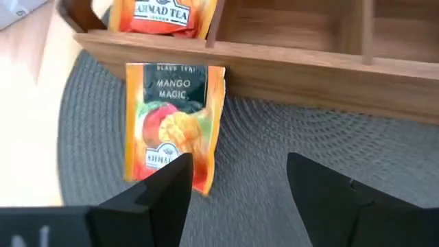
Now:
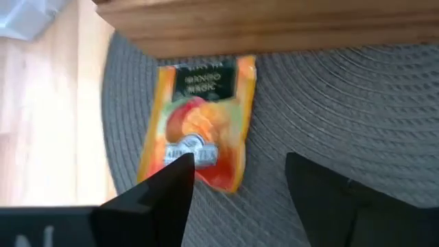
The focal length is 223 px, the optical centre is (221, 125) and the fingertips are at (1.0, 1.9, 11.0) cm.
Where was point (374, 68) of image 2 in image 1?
[287, 120]
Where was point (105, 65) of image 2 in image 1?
[69, 75]
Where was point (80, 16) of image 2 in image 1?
[52, 22]
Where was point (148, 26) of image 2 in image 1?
[119, 56]
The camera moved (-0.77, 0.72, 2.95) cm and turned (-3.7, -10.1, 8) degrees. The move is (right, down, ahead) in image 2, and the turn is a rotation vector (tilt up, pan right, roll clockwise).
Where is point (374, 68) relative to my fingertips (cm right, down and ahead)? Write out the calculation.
Same point in image 1: (287, 120)
Lens distortion: small
Without the rotation = (287, 120) rotated by (3.7, 10.1, -8) degrees = (330, 92)
Disparity in x = 330 - 374 = -44 px
Pixels from centre = 330 - 221 = 109 px
Depth = (focal length * move right - pixels from centre * move ahead) / disparity = (223 * (-0.77) - 109 * 2.95) / (-44) = (-171.71 - 321.55) / (-44) = -493.26 / (-44) = 11.2 cm
Right of the camera = (x - centre x) * depth / focal length = (374 - 221) * 11.2 / 223 = 7.7 cm
Down from the camera = (y - centre y) * depth / focal length = (68 - 125) * 11.2 / 223 = -2.9 cm
Offset = (right, down, depth) - fingertips = (7.7, -2.9, 11.2) - (1.0, 1.9, 11.0) = (6.7, -4.8, 0.2) cm
Between the fingers? no
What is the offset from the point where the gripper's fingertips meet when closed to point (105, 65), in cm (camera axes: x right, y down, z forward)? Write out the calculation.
Same point in image 1: (69, 75)
Lens distortion: small
Without the rotation = (69, 75) rotated by (3.7, 10.1, -8) degrees = (114, 83)
Disparity in y = 83 - 65 = 18 px
Pixels from centre = 83 - 125 = -42 px
Depth = (focal length * move down - pixels from centre * move ahead) / disparity = (223 * 0.72 - (-42) * 2.95) / 18 = (160.56 - (-123.9)) / 18 = 284.46 / 18 = 15.8 cm
Right of the camera = (x - centre x) * depth / focal length = (105 - 221) * 15.8 / 223 = -8.2 cm
Down from the camera = (y - centre y) * depth / focal length = (65 - 125) * 15.8 / 223 = -4.3 cm
Offset = (right, down, depth) - fingertips = (-8.2, -4.3, 15.8) - (1.0, 1.9, 11.0) = (-9.2, -6.2, 4.8) cm
Between the fingers? no
